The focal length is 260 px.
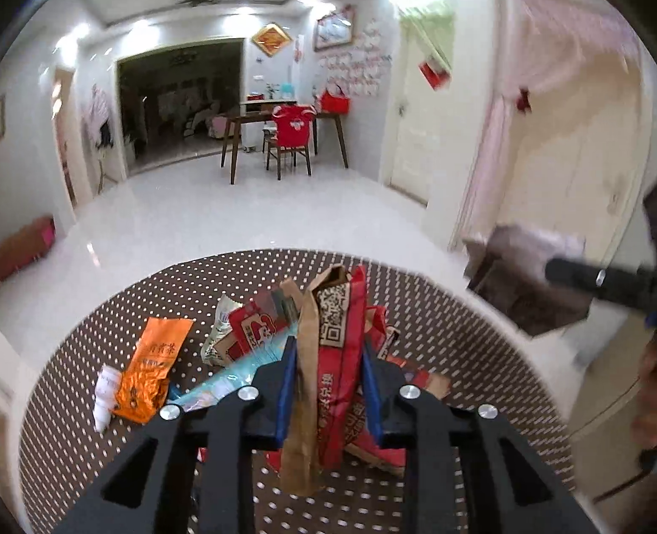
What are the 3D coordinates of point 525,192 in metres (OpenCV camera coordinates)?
(1.332, -0.524, 1.366)

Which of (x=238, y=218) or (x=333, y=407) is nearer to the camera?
(x=333, y=407)

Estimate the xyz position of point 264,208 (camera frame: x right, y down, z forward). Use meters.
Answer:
(-0.543, -0.498, 2.151)

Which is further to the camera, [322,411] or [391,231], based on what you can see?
[391,231]

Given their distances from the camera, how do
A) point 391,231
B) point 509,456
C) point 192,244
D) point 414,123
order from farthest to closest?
point 414,123 → point 391,231 → point 192,244 → point 509,456

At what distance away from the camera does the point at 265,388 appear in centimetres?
8.6

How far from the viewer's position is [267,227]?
1.897 m

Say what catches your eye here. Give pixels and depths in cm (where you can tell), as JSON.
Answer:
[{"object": "brown polka-dot table", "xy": [473, 341], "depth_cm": 24.7}, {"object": "small white wrapper", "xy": [105, 394]}, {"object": "red printed wrapper", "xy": [248, 329], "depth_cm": 18.1}, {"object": "orange tea packet", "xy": [152, 366], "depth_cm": 18.0}, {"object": "light blue wrapper", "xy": [222, 376]}]

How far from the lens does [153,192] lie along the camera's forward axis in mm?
2531

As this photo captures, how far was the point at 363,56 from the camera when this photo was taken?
90.06 inches

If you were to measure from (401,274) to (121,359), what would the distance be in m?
0.349

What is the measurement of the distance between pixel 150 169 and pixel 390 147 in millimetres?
3754

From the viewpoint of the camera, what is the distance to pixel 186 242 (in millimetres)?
1707

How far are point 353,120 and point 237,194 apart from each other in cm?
167.8

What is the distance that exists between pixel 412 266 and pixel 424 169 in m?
1.299

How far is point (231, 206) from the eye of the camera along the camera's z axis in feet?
7.138

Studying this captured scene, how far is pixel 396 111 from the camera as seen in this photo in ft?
7.667

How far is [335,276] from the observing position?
12.3cm
